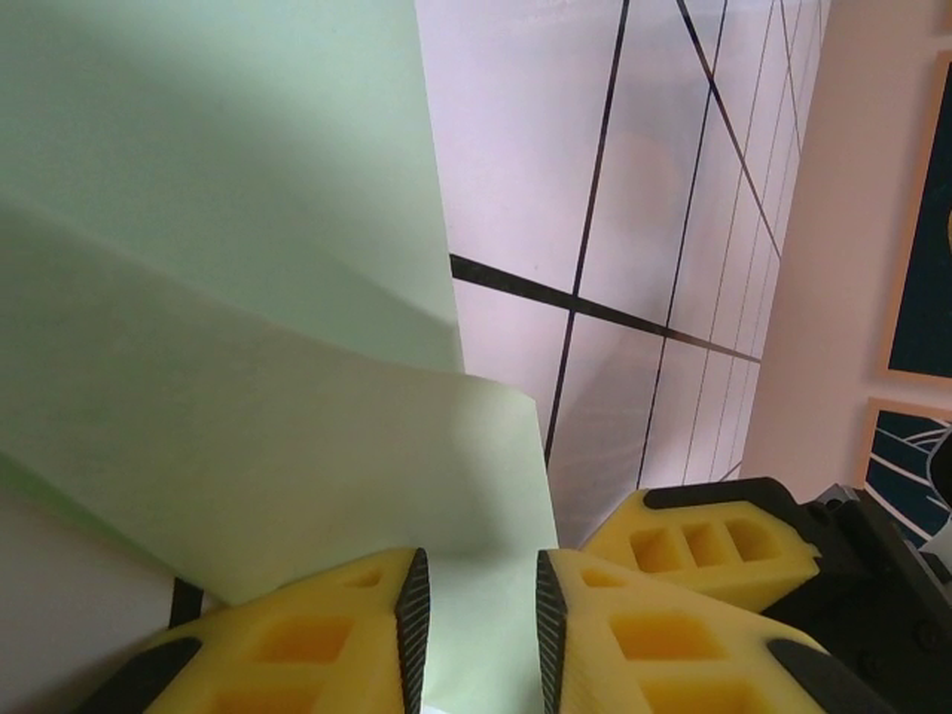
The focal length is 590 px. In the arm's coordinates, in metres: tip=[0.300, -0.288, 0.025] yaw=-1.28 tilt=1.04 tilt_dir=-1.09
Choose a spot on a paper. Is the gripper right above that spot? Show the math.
Paper: pixel (225, 293)
Going straight down, the gripper lands at: (426, 553)
Gap right in the picture ≈ -0.027 m
Gap up in the picture ≈ 0.048 m
Picture right, in the arm's axes = (cos(yaw), sin(yaw)) = (cos(-1.28), sin(-1.28)) = (0.287, -0.958)
Picture up, in the arm's axes = (-sin(yaw), cos(yaw)) = (0.958, 0.287)
Move = gap right × picture right + gap up × picture up = -0.027 × (0.287, -0.958) + 0.048 × (0.958, 0.287) = (0.038, 0.040) m
New position = tip + move = (0.300, -0.288) + (0.038, 0.040) = (0.338, -0.248) m
Distance to move = √(0.038² + 0.040²) = 0.055 m
Lined up (within 0.02 m)? 0.055 ≥ 0.02, so no
